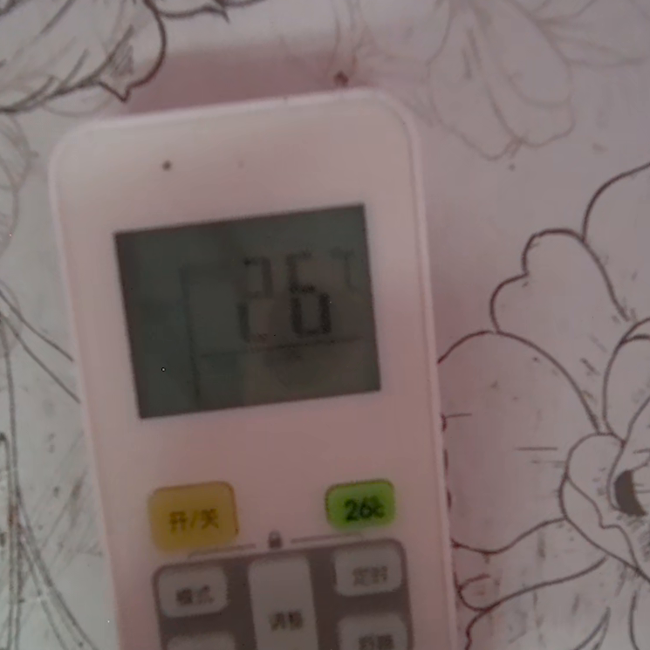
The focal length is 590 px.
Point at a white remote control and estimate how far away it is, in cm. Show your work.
Position in the image: (245, 257)
Endpoints: (104, 543), (444, 508)
Apparent size = √((444 - 104)² + (543 - 508)²) = 342 px
True size ≈ 5.4 cm
Distance = focal length · true size / apparent size = 590 · 5.4 / 342 = 9.3 cm
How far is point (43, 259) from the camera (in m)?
0.104
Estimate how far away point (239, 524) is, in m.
0.095
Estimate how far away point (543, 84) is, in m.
0.101
